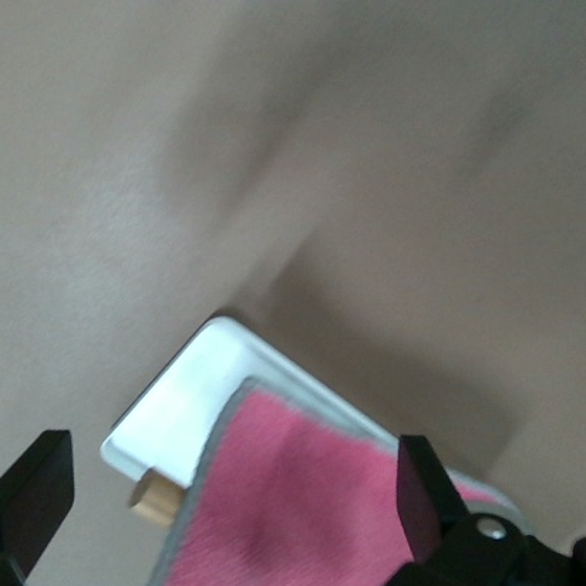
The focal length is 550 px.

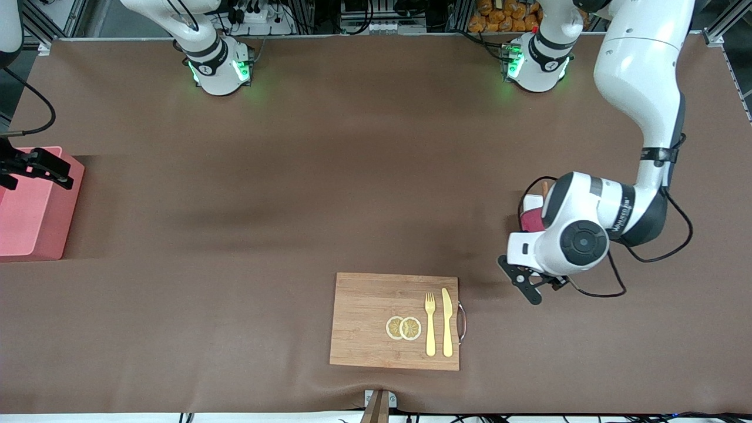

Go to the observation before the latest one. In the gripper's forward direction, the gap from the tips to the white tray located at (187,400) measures 11.8 cm.
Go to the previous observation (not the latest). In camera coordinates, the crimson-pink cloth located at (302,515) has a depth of 20.1 cm.
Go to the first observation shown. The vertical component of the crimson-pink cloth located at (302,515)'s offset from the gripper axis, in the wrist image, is 3.5 cm down.
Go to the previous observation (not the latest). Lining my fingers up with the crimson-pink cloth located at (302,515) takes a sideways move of 2.1 cm to the right.
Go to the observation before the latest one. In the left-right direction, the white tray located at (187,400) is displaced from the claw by 3.4 cm to the left.
